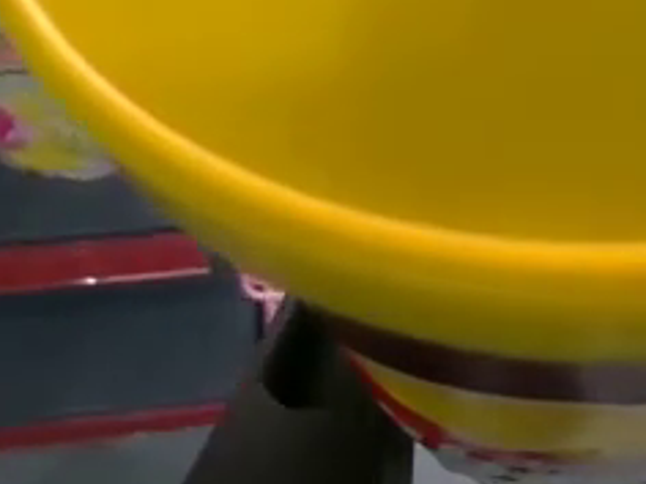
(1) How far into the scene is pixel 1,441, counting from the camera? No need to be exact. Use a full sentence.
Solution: Looking through the camera, pixel 1,441 is about 1123 millimeters away.
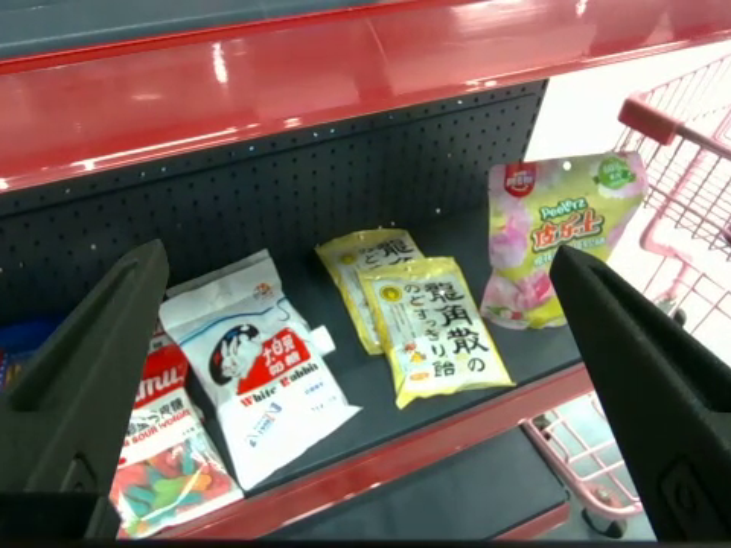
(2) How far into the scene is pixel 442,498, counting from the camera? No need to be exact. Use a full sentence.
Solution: Looking through the camera, pixel 442,498 is about 857 millimeters away.
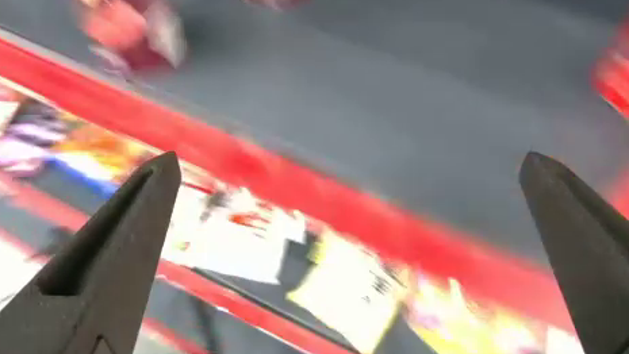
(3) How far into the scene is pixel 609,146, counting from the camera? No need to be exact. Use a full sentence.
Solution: Looking through the camera, pixel 609,146 is about 338 millimeters away.
